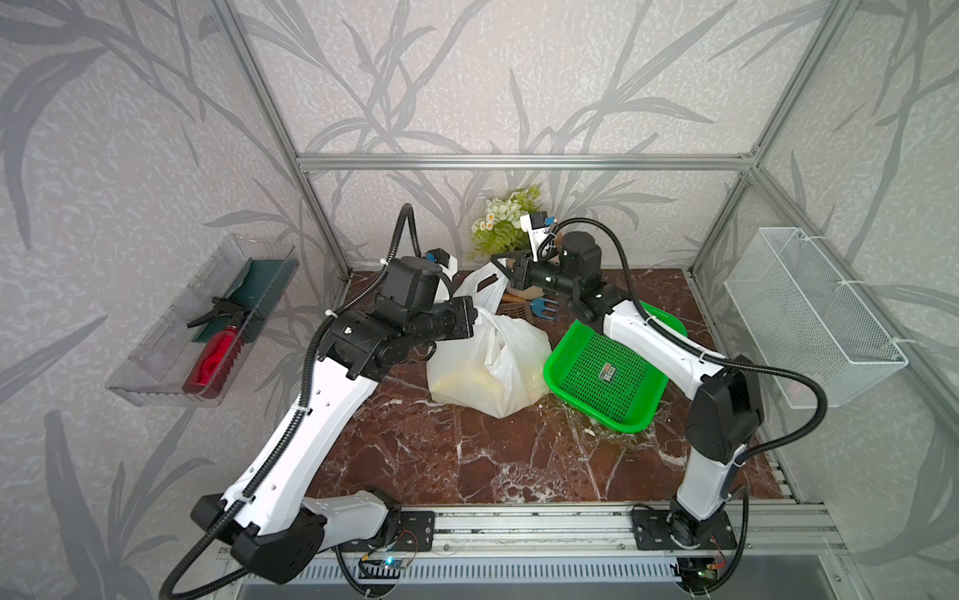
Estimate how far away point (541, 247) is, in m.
0.684
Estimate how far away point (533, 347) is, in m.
0.834
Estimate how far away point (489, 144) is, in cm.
94.8
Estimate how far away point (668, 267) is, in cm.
127.5
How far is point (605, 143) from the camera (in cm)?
94.9
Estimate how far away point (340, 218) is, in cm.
110.8
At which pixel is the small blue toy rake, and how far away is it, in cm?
(535, 306), 111.3 cm
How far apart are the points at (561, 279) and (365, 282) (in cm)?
76.6
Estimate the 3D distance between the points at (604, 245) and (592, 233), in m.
0.076
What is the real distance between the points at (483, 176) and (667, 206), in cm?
55.2
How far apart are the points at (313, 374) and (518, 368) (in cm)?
45.8
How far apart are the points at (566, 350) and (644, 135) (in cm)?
58.3
